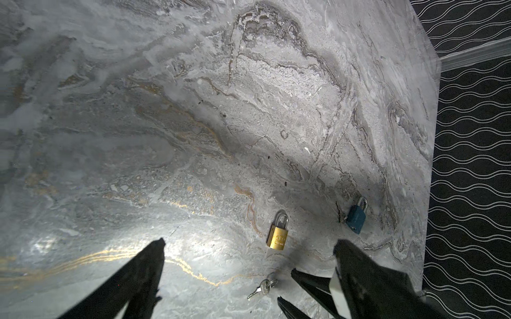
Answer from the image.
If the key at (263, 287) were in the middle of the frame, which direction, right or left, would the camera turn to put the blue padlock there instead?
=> Right.
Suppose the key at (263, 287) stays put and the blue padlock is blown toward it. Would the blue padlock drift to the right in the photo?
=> No.
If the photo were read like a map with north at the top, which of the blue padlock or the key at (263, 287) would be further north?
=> The blue padlock.
